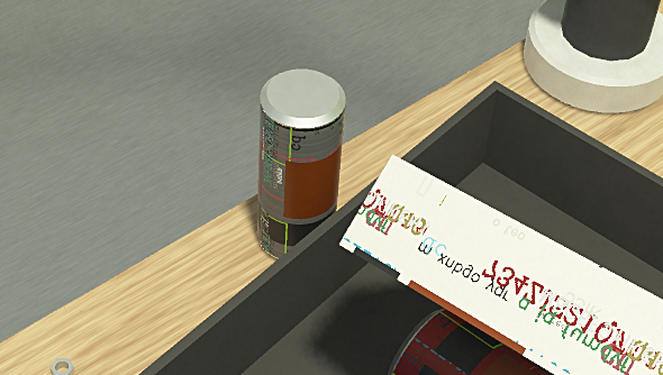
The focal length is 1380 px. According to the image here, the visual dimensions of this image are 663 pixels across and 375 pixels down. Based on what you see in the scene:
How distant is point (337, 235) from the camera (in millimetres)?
864

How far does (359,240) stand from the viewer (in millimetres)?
734

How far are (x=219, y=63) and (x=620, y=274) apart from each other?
1162 mm

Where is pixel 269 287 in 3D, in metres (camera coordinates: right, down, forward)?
(-0.037, 0.060, 0.826)

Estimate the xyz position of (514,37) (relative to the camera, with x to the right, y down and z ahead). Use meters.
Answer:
(0.278, -0.228, 2.088)

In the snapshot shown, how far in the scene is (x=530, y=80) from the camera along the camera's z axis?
1.069 m

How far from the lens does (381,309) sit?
901 mm

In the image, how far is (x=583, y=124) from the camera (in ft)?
3.404

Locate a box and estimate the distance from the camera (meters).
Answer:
(565, 313), 0.665 meters

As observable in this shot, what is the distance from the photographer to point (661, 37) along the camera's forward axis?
3.472 feet

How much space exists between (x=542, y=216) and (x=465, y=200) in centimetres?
26.7

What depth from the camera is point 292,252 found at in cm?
83.5

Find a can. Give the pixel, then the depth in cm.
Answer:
[298,156], 84.9 cm

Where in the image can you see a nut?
[58, 365]

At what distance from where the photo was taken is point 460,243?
705 mm
